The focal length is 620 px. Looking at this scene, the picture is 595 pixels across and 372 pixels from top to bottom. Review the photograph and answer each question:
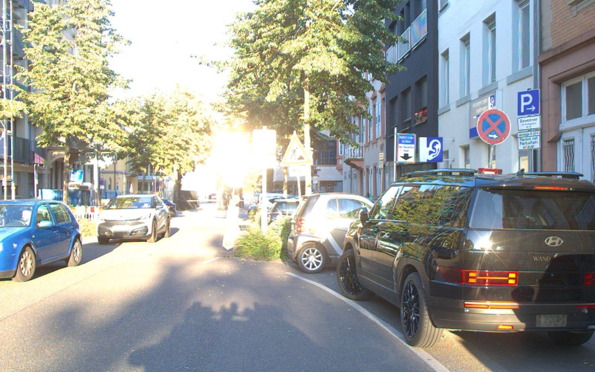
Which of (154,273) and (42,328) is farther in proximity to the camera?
(154,273)

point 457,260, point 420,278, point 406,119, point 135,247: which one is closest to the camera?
point 457,260

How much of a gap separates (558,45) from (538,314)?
10107mm

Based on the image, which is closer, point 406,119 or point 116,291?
point 116,291

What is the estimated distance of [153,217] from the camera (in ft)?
68.3

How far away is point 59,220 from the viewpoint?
41.3ft

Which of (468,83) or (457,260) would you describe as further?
(468,83)

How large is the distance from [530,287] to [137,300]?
18.5 feet

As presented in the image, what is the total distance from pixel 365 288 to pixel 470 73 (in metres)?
13.2

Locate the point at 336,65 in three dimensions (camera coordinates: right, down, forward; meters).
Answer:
(1.00, -2.95, 15.96)

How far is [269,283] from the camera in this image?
35.3 ft

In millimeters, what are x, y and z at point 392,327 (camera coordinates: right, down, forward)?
(1095, 1554, 7130)

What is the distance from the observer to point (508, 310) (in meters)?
5.36

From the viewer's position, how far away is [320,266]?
40.1 ft

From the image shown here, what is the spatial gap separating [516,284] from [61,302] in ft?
20.9

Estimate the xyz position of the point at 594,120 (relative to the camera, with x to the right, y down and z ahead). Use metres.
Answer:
(6.10, -1.29, 12.62)

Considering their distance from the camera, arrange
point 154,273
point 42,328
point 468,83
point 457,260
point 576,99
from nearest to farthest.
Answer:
1. point 457,260
2. point 42,328
3. point 154,273
4. point 576,99
5. point 468,83

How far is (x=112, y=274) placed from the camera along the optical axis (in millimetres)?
12012

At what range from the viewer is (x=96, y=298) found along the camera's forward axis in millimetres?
9074

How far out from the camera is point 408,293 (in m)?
6.61

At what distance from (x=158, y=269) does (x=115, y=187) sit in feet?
181

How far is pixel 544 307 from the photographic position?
17.6ft

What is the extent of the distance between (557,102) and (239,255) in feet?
27.7
